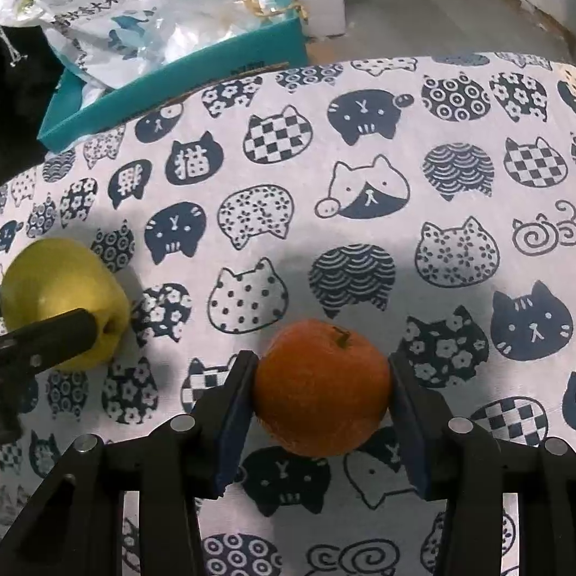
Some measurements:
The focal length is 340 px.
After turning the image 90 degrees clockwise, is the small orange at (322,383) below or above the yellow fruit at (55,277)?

below

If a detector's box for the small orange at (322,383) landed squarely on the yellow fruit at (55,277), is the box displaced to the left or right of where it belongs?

left

